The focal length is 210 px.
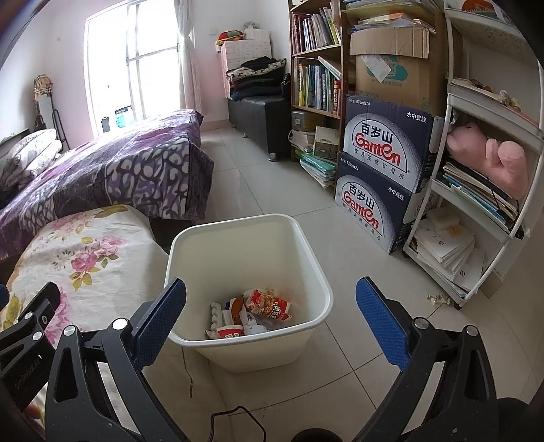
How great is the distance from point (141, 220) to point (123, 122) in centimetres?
431.6

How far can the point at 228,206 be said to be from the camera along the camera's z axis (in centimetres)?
91.8

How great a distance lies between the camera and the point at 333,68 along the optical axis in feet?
2.153

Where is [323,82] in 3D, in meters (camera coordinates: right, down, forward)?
(0.243, -0.664, 0.811)

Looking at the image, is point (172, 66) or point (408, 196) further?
point (172, 66)

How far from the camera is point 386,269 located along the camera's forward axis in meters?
0.593

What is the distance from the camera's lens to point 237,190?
40.55 inches

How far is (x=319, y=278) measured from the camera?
27.5cm

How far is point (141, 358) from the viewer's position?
5.4cm

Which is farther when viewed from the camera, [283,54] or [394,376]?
[283,54]

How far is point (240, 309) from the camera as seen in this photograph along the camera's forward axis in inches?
17.51

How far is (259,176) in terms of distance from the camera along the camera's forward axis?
1147 mm

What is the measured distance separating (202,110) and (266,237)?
2353 millimetres

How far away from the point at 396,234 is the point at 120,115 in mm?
4803

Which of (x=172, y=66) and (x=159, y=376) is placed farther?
(x=172, y=66)

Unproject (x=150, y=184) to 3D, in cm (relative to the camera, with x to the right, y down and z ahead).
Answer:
(-34.5, -10.7, 51.9)

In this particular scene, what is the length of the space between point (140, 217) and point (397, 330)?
0.604m

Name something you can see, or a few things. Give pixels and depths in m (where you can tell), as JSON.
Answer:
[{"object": "pink plush toy", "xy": [490, 160]}, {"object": "pale tiled floor", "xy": [272, 190], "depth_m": 1.009}, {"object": "white curved shelf rack", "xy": [493, 109]}, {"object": "white plastic rectangular waste bin", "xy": [289, 347], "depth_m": 0.285}]
